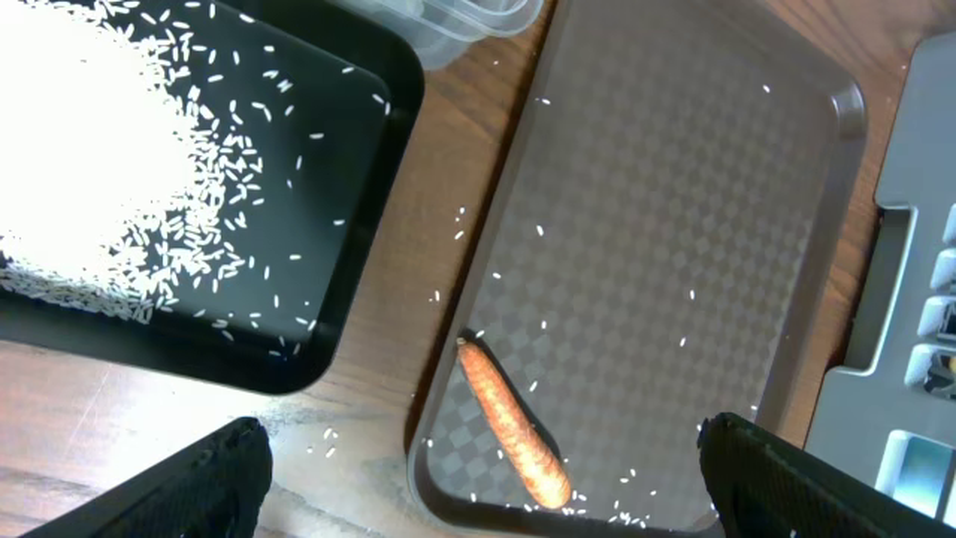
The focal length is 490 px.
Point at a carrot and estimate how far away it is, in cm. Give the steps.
Position in the image: (532, 458)
Edge pixels: (460, 337), (561, 505)
Size in the image = sqrt((561 - 460)^2 + (505 - 337)^2) = 196 px
Real size: about 12.7 cm
Distance = focal length * real size / size in the image = 490 * 12.7 / 196 = 31.8 cm
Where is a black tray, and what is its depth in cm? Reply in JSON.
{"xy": [330, 39], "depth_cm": 25.3}
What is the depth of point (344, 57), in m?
0.263
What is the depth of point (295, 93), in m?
0.258
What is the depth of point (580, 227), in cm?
32.6
